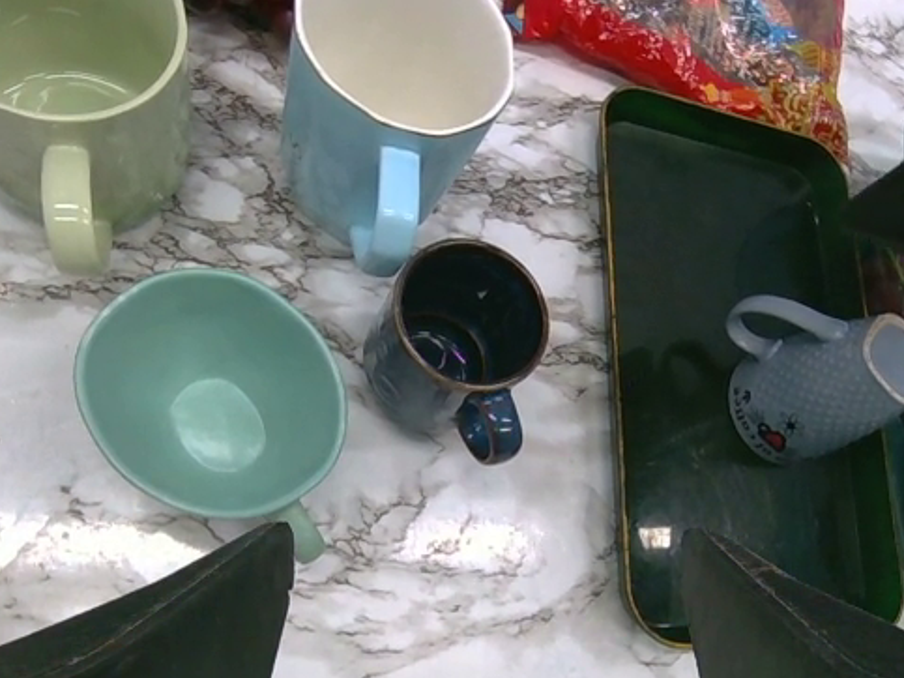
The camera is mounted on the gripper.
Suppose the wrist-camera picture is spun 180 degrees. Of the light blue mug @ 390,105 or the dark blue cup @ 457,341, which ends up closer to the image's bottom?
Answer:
The light blue mug
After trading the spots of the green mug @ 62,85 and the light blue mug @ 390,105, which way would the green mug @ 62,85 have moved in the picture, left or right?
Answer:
Right
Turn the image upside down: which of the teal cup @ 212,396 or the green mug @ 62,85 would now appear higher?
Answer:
The teal cup
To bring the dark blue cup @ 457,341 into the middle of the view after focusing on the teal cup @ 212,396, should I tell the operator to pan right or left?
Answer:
Right
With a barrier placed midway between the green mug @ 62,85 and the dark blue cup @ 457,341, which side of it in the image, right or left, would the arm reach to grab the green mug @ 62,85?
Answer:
Left
